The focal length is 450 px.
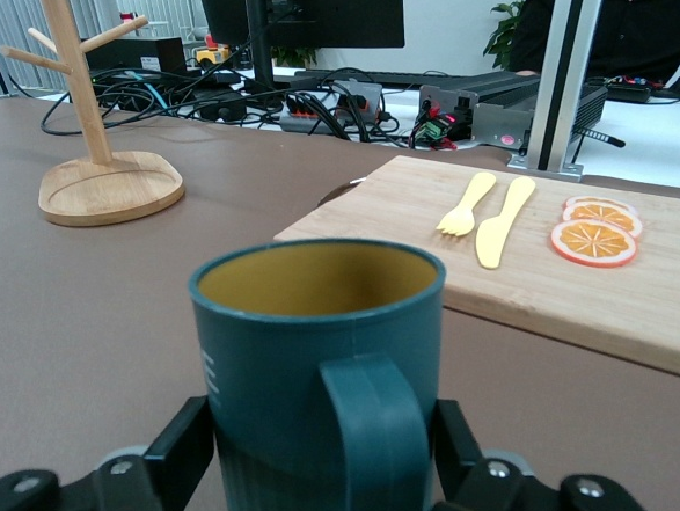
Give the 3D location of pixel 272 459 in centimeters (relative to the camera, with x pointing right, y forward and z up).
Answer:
(-1.7, 11.4, -5.2)

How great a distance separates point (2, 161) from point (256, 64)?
0.505 m

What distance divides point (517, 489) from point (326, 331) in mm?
56

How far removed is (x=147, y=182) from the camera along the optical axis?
19.13 inches

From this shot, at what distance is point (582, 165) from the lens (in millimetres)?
508

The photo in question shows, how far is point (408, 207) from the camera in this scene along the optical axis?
1.296 ft

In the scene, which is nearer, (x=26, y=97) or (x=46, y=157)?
(x=46, y=157)

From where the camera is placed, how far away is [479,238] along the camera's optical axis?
0.333 metres

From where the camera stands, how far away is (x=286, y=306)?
0.543 ft

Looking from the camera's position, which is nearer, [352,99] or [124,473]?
[124,473]

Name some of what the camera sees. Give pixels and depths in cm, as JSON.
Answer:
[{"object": "board", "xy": [556, 270], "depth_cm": 29.7}]

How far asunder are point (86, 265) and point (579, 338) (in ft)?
1.159

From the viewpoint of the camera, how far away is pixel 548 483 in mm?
182

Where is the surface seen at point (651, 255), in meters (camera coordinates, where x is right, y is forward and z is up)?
(0.222, 0.311, 0.000)

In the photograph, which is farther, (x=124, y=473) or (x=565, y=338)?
(x=565, y=338)

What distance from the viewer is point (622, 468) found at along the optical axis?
186 mm

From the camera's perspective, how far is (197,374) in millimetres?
245

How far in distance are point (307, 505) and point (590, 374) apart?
186 mm
